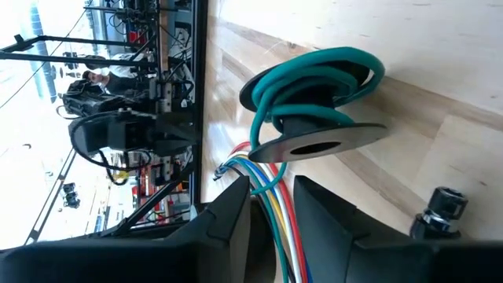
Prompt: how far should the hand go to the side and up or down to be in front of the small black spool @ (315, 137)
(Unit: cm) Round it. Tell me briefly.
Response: 2 centimetres to the right and 2 centimetres up, roughly.

